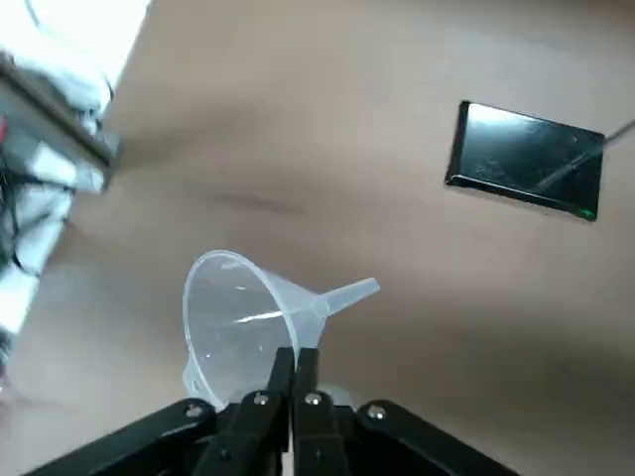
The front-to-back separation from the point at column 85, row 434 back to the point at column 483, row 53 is 12.9 centimeters.
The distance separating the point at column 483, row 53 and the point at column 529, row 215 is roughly 25.9 centimeters.
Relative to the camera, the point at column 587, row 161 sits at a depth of 52.5 centimeters.
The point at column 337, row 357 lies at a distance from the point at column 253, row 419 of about 38.9 centimeters.
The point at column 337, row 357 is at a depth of 47.4 centimeters.
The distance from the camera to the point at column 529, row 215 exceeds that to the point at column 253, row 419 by 42.1 centimeters.
